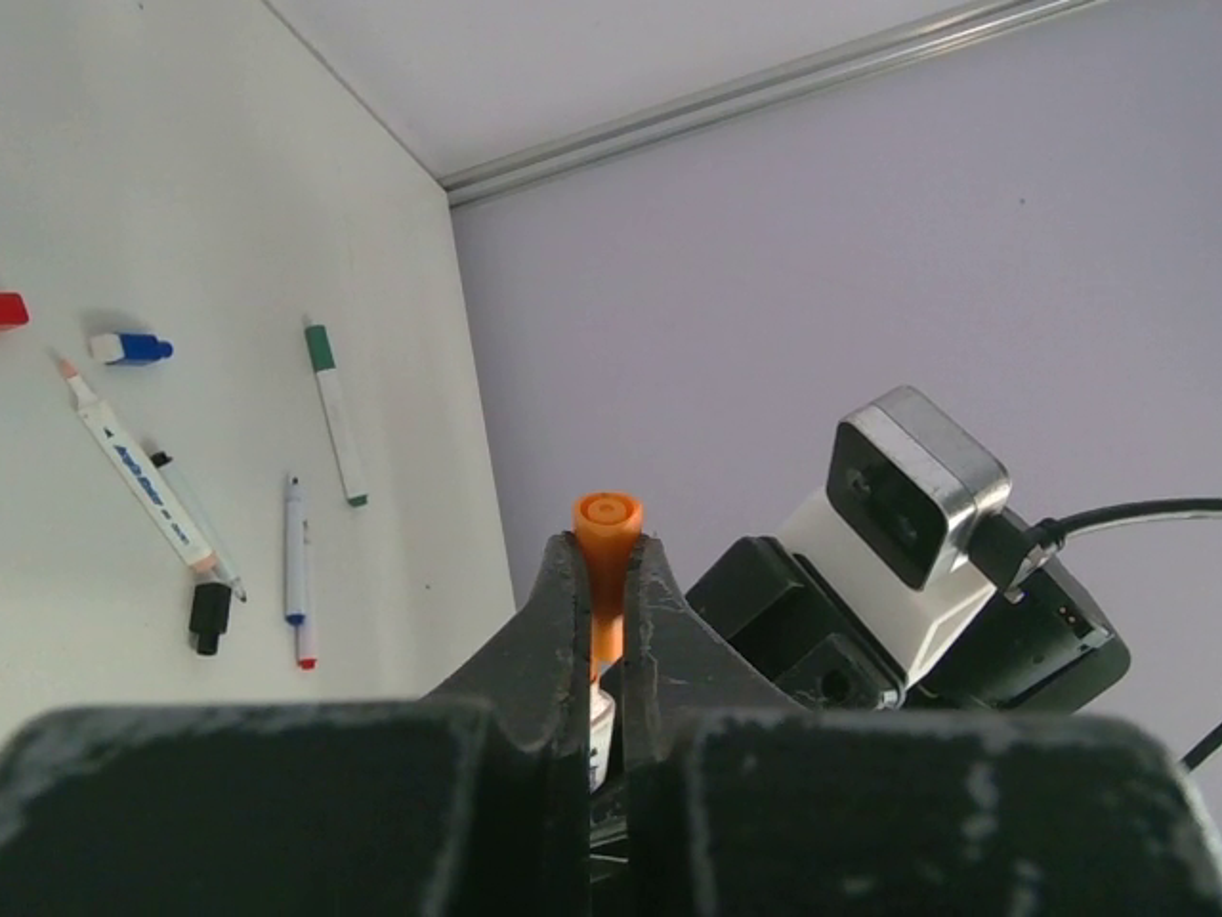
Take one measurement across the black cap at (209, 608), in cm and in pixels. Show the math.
Physical size ~ 3.3 cm
Opposite edges: (203, 654), (214, 583)
Apparent size = sqrt((214 - 203)**2 + (654 - 583)**2) = 72 px
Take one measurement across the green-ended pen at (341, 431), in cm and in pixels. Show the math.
Physical size ~ 12.4 cm
Opposite edges: (312, 321), (360, 504)
Apparent size = sqrt((360 - 312)**2 + (504 - 321)**2) = 189 px
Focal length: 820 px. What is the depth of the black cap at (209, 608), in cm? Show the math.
Distance from the camera = focal length * physical size / apparent size = 820 * 3.3 / 72 = 37.6 cm
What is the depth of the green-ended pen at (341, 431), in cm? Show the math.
Distance from the camera = focal length * physical size / apparent size = 820 * 12.4 / 189 = 53.8 cm
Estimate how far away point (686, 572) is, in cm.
80.7
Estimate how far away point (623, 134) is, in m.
0.864
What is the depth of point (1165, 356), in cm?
74.3
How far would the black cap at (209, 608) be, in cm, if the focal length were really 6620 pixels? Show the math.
Distance from the camera = focal length * physical size / apparent size = 6620 * 3.3 / 72 = 303.4 cm
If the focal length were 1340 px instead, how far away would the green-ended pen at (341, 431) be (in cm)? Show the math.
Distance from the camera = focal length * physical size / apparent size = 1340 * 12.4 / 189 = 87.9 cm
